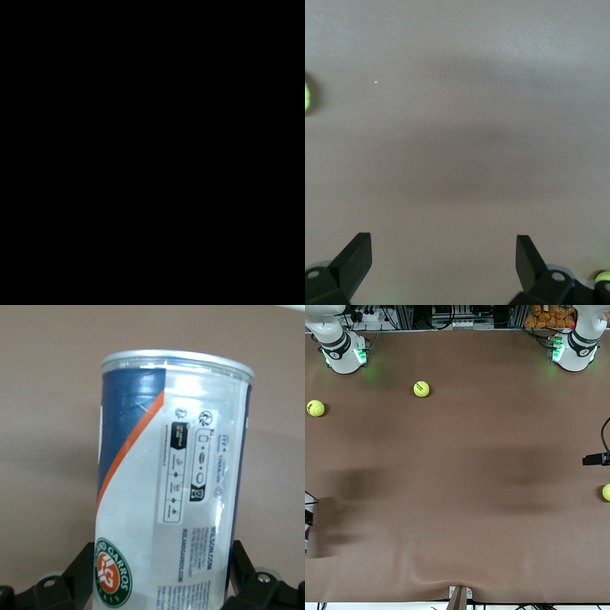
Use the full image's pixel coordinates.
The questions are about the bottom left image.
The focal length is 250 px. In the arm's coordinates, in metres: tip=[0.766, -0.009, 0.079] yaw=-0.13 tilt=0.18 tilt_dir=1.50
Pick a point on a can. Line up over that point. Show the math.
Can: at (173, 476)
Where the gripper would land: (164, 547)
Offset right in the image ≈ 0.009 m
Offset up in the image ≈ 0.049 m
Image right, in the arm's axes = (cos(yaw), sin(yaw)) = (cos(-0.13), sin(-0.13)) = (0.992, -0.130)
Image up, in the arm's axes = (-sin(yaw), cos(yaw)) = (0.130, 0.992)
Move = offset right * image right + offset up * image up = 0.009 * (0.992, -0.130) + 0.049 * (0.130, 0.992) = (0.015, 0.047) m
New position = tip + move = (0.766, -0.009) + (0.015, 0.047) = (0.781, 0.038) m
Length of the move = sqrt(0.015^2 + 0.047^2) = 0.049 m
Lined up before moving (within 0.02 m)? 0.049 >= 0.02, so no
